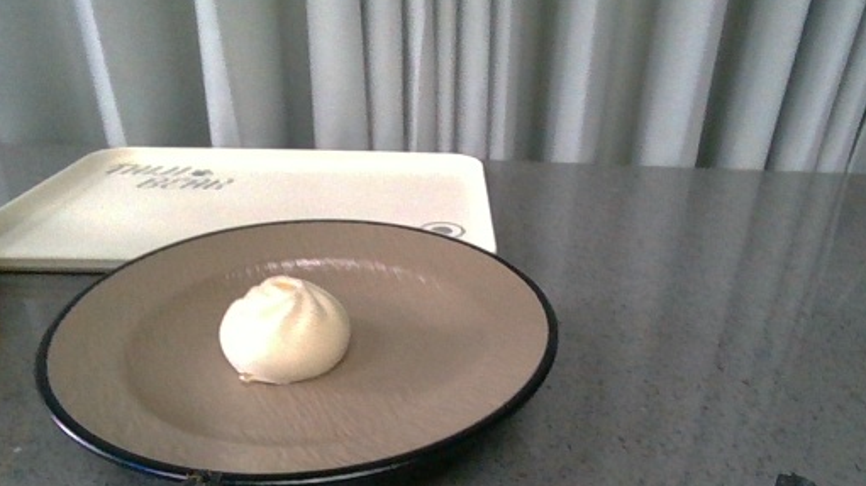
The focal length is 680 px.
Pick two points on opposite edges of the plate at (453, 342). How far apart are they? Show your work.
True size ≈ 21.0 cm
Edge pixels: (38, 378), (554, 326)
Size in the image = √((554 - 38)² + (378 - 326)²) = 519 px
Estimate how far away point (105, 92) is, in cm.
68.3
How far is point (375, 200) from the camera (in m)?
0.574
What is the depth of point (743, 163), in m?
0.714
